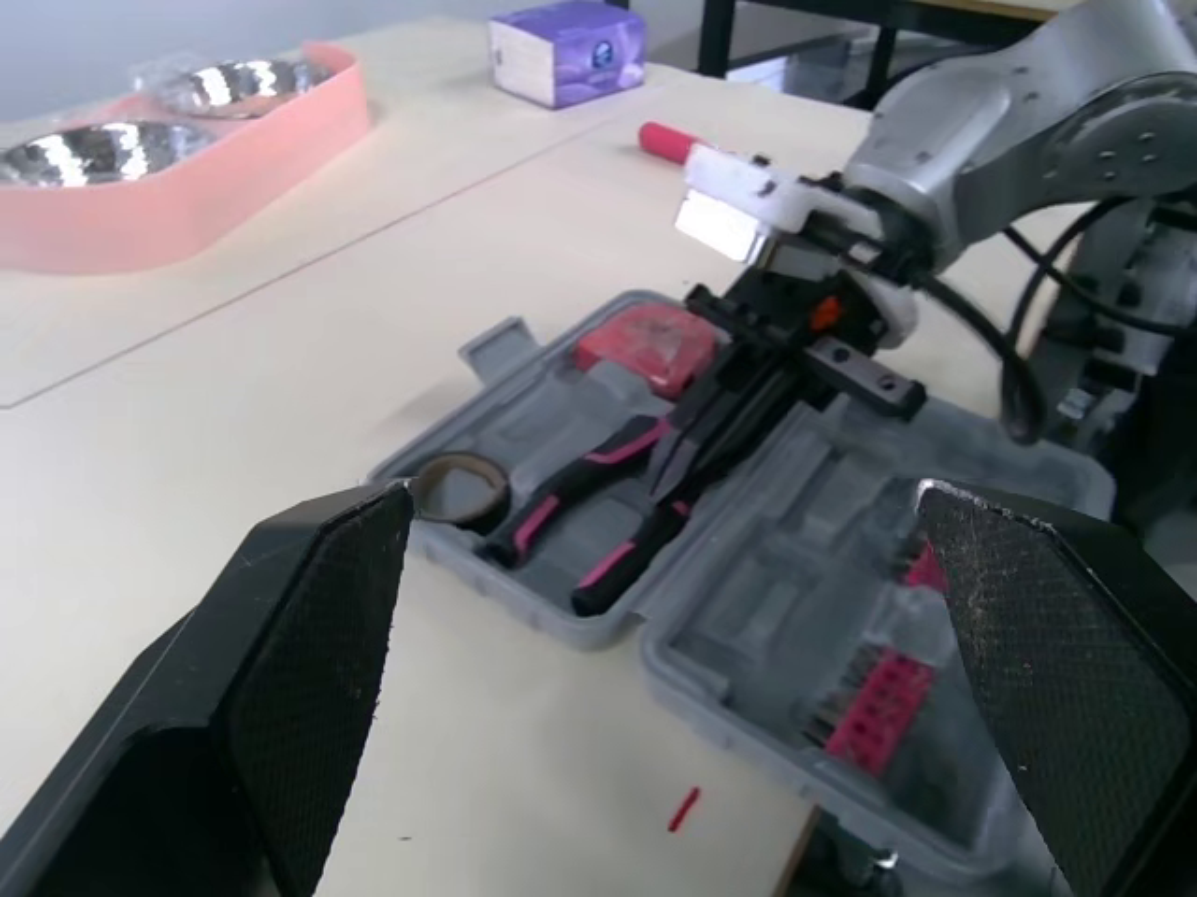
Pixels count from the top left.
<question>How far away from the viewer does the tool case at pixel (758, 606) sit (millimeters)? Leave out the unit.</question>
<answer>270</answer>
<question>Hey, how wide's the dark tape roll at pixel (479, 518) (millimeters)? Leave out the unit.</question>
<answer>42</answer>
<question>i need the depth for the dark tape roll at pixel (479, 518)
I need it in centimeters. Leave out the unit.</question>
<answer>29.5</answer>
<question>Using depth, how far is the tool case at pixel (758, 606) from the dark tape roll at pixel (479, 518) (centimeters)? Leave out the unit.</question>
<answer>11.3</answer>
